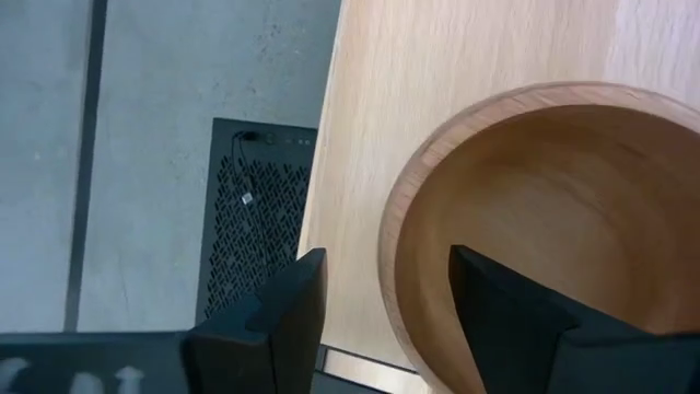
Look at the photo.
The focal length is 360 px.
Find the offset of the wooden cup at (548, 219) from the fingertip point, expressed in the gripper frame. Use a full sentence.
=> The fingertips will meet the wooden cup at (548, 219) after a gripper-frame move of 6.5 centimetres right, 0.2 centimetres up and 2.9 centimetres forward.
